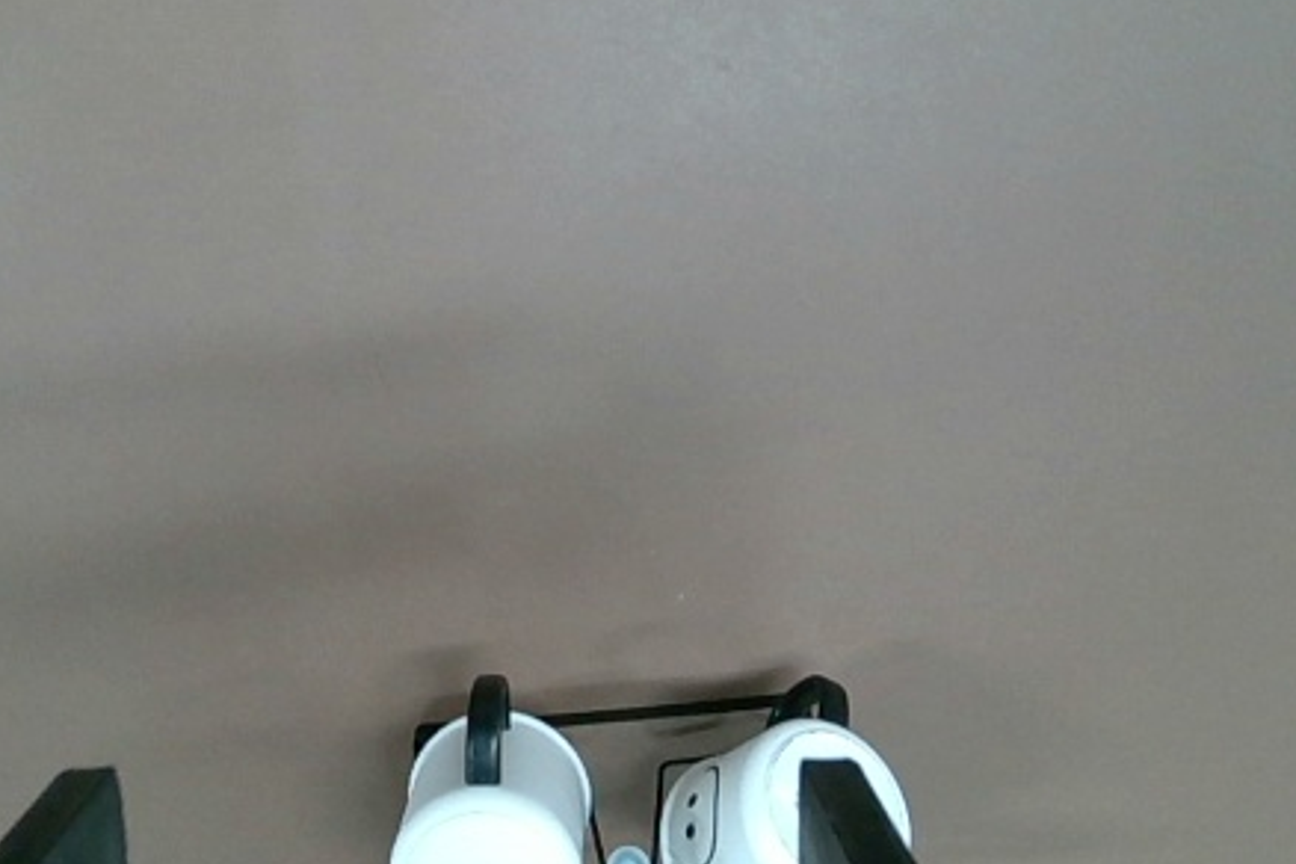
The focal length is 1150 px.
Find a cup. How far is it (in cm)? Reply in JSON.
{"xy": [489, 847], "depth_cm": 50.2}
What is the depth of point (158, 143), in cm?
60.7
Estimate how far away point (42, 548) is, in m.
0.649
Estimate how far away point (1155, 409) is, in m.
0.619
